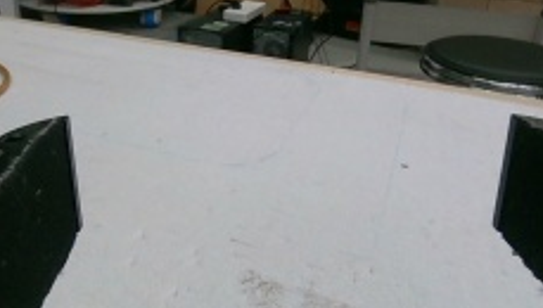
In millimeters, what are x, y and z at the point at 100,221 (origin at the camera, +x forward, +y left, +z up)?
(255, 86, -34)

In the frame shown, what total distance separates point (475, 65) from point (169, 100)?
2.700 ft

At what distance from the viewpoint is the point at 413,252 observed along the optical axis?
0.835ft

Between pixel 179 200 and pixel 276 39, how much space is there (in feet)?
5.133

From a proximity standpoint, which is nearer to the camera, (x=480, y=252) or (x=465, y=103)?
(x=480, y=252)

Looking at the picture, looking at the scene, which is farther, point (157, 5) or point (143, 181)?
point (157, 5)

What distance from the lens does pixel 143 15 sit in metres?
2.912

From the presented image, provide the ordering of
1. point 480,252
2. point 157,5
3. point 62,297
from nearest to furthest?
point 62,297
point 480,252
point 157,5

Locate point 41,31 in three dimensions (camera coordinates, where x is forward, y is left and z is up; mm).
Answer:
(544, 255, 135)

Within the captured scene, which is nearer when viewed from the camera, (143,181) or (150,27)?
(143,181)

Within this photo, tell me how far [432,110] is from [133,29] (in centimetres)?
269.7

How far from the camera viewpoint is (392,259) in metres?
0.248

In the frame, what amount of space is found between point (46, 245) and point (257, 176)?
22.5 centimetres

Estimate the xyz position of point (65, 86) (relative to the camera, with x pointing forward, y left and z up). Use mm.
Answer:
(407, 169, 55)

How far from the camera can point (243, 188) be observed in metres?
0.293

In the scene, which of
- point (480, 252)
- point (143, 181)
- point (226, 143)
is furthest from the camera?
point (226, 143)

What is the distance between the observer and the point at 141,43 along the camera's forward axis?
1.721 feet

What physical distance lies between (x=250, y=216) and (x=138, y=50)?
0.970 feet

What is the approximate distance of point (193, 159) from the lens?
31.8cm

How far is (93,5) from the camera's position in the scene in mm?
2776

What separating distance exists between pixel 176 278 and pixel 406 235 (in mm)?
116

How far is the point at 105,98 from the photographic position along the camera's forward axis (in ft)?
1.289

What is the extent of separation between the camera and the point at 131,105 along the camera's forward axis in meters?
0.384
